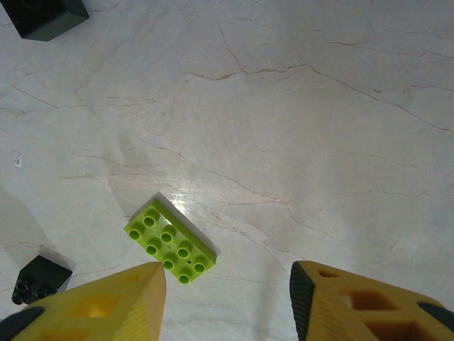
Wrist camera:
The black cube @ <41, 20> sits 0.154 m from the gripper's fingertips.
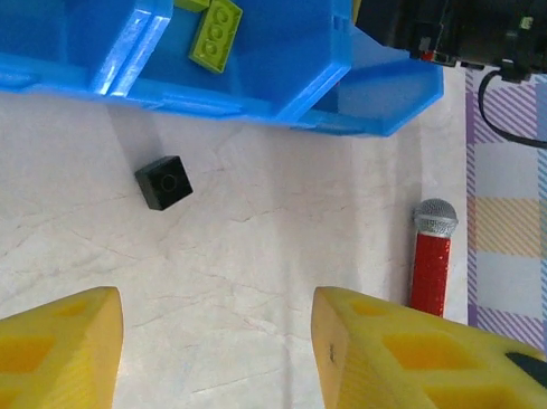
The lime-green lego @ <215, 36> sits 0.311 m from the gripper's fingertips.
